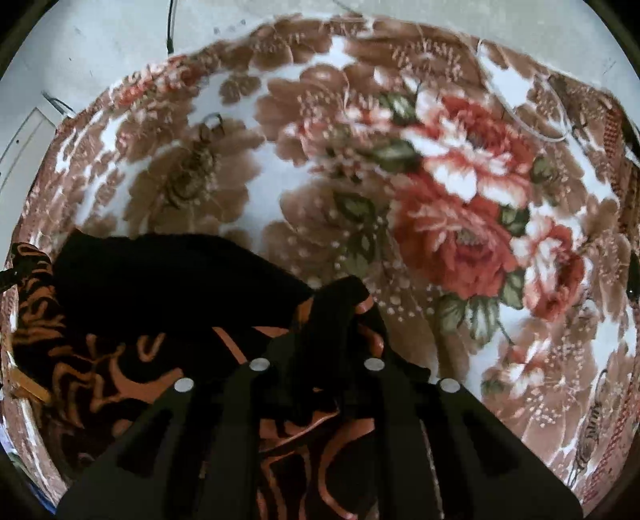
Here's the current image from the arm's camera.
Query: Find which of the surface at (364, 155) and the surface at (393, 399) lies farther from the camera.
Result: the surface at (364, 155)
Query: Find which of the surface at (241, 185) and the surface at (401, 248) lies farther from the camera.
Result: the surface at (241, 185)
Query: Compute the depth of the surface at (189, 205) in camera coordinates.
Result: approx. 24.7 cm
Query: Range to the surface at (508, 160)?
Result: approx. 21.4 cm
